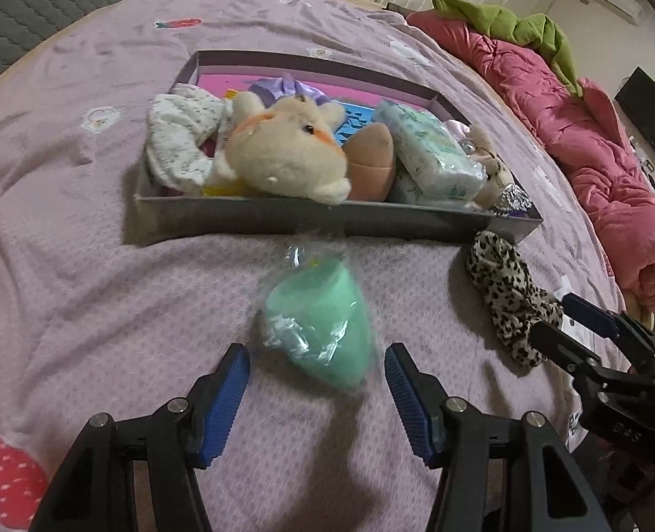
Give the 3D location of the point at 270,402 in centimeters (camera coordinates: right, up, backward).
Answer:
(-2.4, -5.9, -11.1)

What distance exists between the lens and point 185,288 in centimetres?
11.9

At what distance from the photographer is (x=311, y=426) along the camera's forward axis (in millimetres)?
111

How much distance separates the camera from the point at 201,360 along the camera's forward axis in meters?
0.110

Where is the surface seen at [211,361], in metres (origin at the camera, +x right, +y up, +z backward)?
(-0.050, -0.041, -0.111)

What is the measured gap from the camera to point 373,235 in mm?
161

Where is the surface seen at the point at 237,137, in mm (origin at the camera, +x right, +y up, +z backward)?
(-38, 56, -110)

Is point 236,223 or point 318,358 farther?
point 236,223

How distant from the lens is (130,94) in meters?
0.175

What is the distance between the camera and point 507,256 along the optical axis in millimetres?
163

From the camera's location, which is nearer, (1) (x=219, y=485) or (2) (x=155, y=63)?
(1) (x=219, y=485)

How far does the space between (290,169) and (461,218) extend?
0.113 metres

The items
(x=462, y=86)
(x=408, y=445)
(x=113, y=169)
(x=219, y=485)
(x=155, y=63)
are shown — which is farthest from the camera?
(x=462, y=86)

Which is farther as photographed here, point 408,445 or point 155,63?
point 155,63

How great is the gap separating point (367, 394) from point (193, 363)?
0.269ft

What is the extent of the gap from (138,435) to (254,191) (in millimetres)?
105

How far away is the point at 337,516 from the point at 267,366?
8.0cm

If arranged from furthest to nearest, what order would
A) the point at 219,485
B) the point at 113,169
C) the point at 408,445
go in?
the point at 113,169, the point at 408,445, the point at 219,485

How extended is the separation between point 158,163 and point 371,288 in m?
0.131

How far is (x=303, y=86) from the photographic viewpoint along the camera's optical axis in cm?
14.3

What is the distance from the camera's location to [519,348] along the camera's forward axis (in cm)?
15.6

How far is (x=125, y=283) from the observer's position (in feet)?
0.343

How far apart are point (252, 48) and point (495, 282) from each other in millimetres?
372
